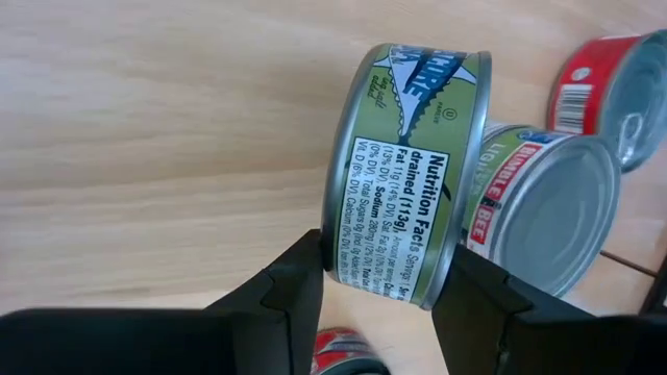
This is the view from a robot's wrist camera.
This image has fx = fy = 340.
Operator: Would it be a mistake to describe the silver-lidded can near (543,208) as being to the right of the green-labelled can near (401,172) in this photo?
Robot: No
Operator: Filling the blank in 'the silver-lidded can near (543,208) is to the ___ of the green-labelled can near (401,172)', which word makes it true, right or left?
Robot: Right
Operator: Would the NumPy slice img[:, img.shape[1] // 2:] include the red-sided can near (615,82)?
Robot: Yes
